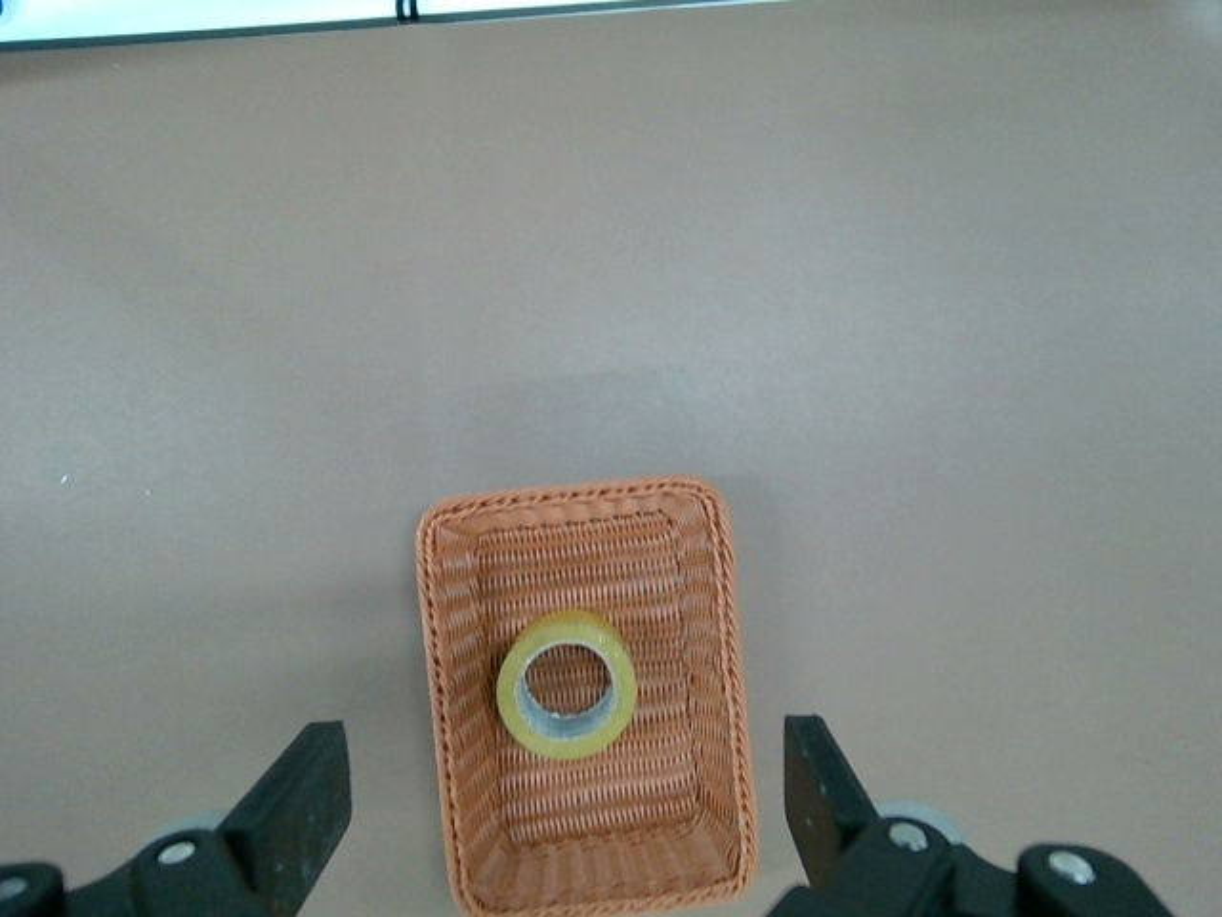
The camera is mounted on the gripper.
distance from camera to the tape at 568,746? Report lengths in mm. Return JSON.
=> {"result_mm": 597}
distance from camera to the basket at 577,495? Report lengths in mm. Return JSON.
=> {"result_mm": 584}
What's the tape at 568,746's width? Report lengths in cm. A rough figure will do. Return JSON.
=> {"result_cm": 11}
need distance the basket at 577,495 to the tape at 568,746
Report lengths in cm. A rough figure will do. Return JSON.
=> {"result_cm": 20}
